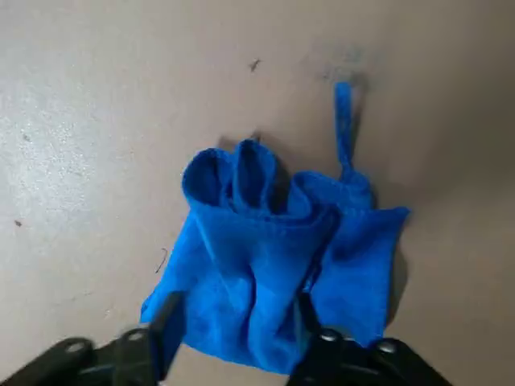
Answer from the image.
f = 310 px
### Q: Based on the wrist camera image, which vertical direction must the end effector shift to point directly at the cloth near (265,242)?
up

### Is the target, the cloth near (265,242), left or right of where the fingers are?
right

